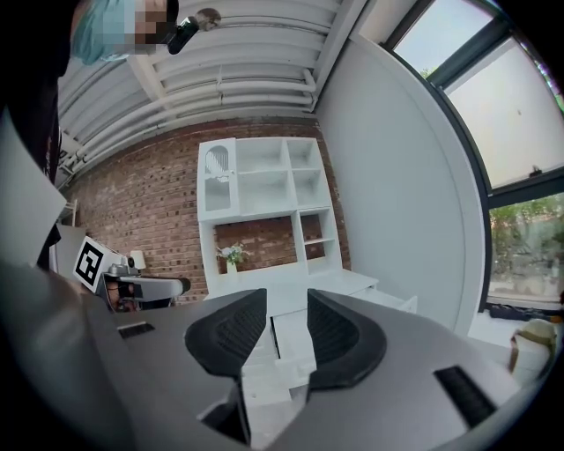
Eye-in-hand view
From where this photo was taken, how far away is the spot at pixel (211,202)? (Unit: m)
0.88 m from the camera.
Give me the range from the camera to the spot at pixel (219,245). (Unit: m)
Its depth is about 1.15 m.
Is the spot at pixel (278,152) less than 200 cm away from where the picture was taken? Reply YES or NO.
YES
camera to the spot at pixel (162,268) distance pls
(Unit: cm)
About 102 cm.
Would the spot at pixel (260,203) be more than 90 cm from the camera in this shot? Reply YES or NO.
YES
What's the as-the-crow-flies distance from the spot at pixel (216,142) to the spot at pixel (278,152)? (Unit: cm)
59 cm or so.
